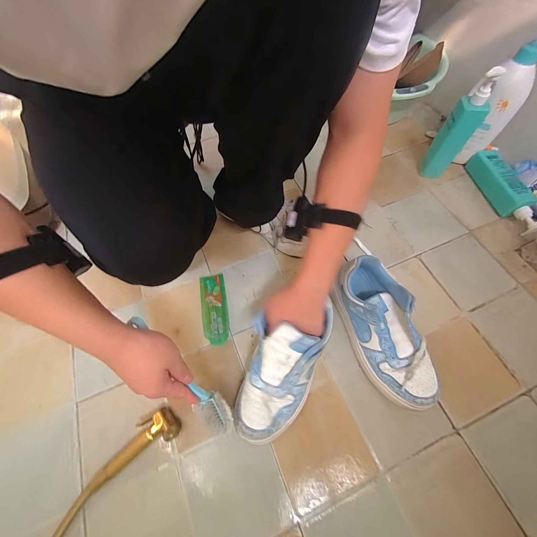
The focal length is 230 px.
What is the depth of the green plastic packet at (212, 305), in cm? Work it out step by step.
Opposite edges: (211, 275), (217, 345)
True span across the view ≈ 14.5 cm
Span in the image = √((217 - 211)² + (345 - 275)²) = 70 px
Distance = focal length × true span / span in the image = 230 × 14.5 / 70 = 47.6 cm
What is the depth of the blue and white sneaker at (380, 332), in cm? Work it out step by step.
Opposite edges: (360, 255), (416, 410)
True span across the view ≈ 29.2 cm
Span in the image = √((416 - 360)² + (410 - 255)²) = 165 px
Distance = focal length × true span / span in the image = 230 × 29.2 / 165 = 40.7 cm
